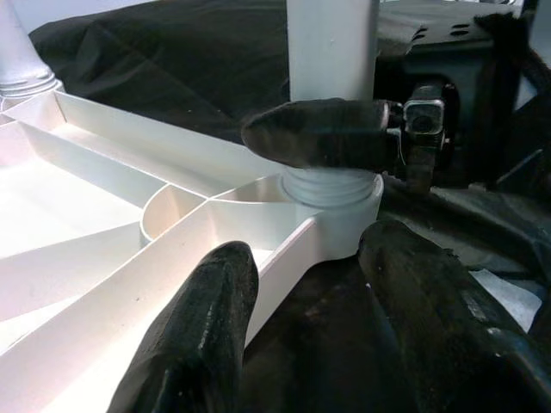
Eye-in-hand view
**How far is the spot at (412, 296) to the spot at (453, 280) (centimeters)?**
0.9 cm

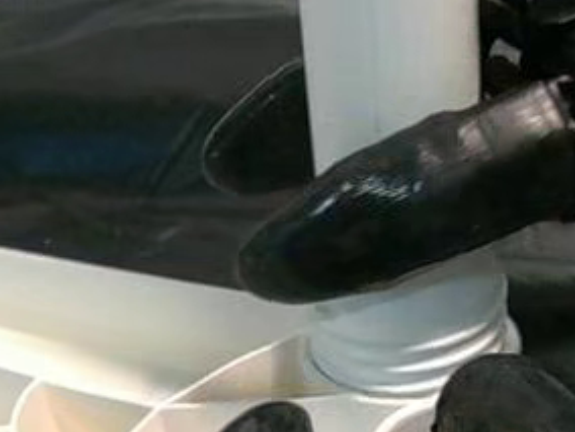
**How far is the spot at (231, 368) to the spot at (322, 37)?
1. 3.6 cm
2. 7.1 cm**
2

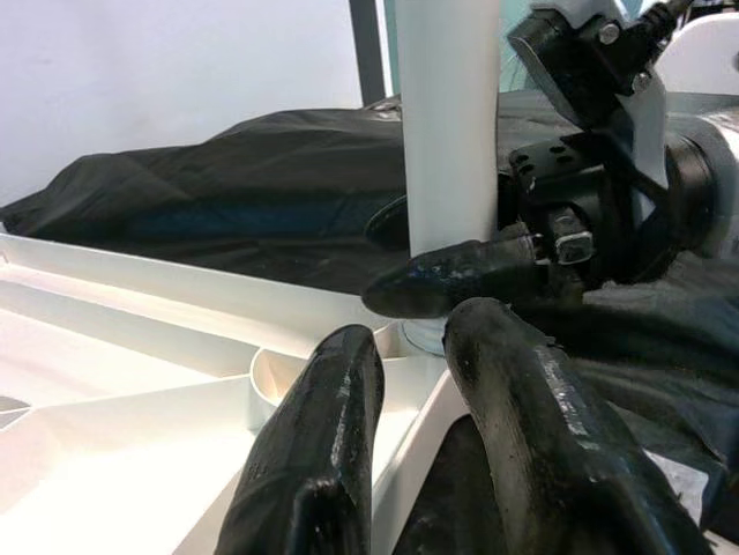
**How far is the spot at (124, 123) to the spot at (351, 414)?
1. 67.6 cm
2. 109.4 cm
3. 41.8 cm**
1

